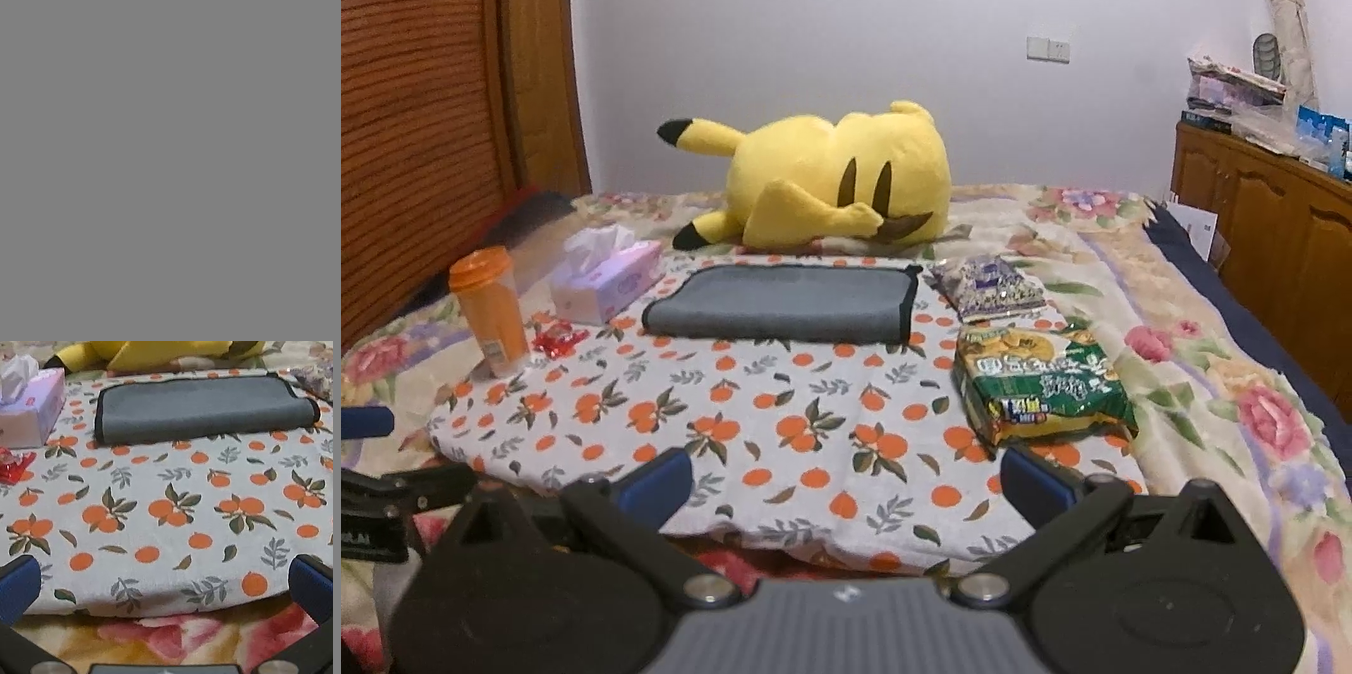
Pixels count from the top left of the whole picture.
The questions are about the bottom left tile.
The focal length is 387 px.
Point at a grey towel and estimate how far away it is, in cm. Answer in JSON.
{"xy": [200, 413], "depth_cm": 49.0}
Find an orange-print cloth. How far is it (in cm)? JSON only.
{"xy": [164, 515], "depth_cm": 36.5}
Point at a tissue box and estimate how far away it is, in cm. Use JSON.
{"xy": [21, 413], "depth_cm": 45.3}
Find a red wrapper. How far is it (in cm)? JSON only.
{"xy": [6, 464], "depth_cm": 42.4}
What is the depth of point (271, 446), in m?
0.463
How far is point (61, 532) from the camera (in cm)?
34.6
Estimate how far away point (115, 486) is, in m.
0.403
